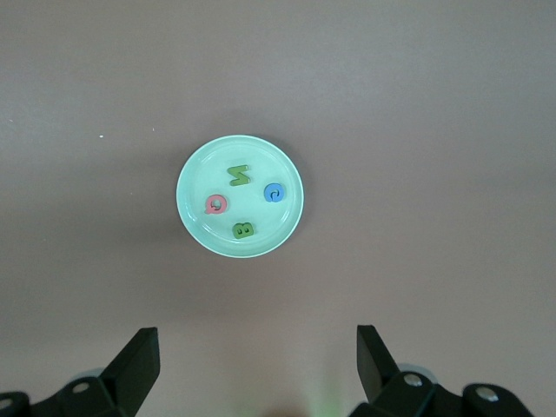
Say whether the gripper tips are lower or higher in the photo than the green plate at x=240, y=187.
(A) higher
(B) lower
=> B
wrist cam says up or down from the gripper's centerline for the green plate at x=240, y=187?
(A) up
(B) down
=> A
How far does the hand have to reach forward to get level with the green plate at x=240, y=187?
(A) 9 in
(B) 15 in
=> B
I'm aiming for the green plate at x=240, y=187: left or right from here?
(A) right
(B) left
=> B
